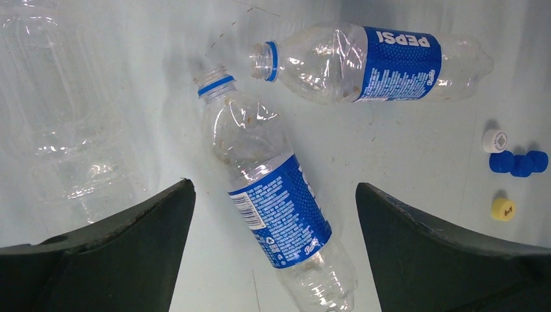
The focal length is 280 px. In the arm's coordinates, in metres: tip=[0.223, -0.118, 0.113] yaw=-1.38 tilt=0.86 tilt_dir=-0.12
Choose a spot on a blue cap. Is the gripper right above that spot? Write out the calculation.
Blue cap: pixel (501, 159)
Going straight down, the gripper lands at: (245, 173)
Error right in the picture ≈ 0.341 m
Error up in the picture ≈ -0.004 m
Picture right, in the arm's axes = (cos(yaw), sin(yaw)) = (cos(-1.38), sin(-1.38)) = (0.190, -0.982)
Picture up, in the arm's axes = (-sin(yaw), cos(yaw)) = (0.982, 0.190)
Move = error right · picture right + error up · picture up = 0.341 · (0.190, -0.982) + (-0.004) · (0.982, 0.190) = (0.061, -0.336) m
New position = tip + move = (0.223, -0.118) + (0.061, -0.336) = (0.284, -0.454) m
Distance to move = √(0.061² + (-0.336)²) = 0.341 m
Lined up (within 0.02 m)? 0.341 ≥ 0.02, so no
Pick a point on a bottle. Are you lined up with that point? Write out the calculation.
Bottle: pixel (245, 141)
Going straight down, the gripper lands at: (245, 173)
Error right in the picture ≈ 0.007 m
Error up in the picture ≈ 0.023 m
Picture right, in the arm's axes = (cos(yaw), sin(yaw)) = (cos(-1.38), sin(-1.38)) = (0.190, -0.982)
Picture up, in the arm's axes = (-sin(yaw), cos(yaw)) = (0.982, 0.190)
Move = error right · picture right + error up · picture up = 0.007 · (0.190, -0.982) + 0.023 · (0.982, 0.190) = (0.024, -0.003) m
New position = tip + move = (0.223, -0.118) + (0.024, -0.003) = (0.247, -0.121) m
Distance to move = √(0.024² + (-0.003)²) = 0.024 m
Lined up (within 0.02 m)? 0.024 ≥ 0.02, so no
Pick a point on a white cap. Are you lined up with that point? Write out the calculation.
White cap: pixel (494, 139)
Going straight down, the gripper lands at: (245, 173)
Error right in the picture ≈ 0.322 m
Error up in the picture ≈ 0.022 m
Picture right, in the arm's axes = (cos(yaw), sin(yaw)) = (cos(-1.38), sin(-1.38)) = (0.190, -0.982)
Picture up, in the arm's axes = (-sin(yaw), cos(yaw)) = (0.982, 0.190)
Move = error right · picture right + error up · picture up = 0.322 · (0.190, -0.982) + 0.022 · (0.982, 0.190) = (0.083, -0.312) m
New position = tip + move = (0.223, -0.118) + (0.083, -0.312) = (0.306, -0.430) m
Distance to move = √(0.083² + (-0.312)²) = 0.323 m
Lined up (within 0.02 m)? 0.323 ≥ 0.02, so no
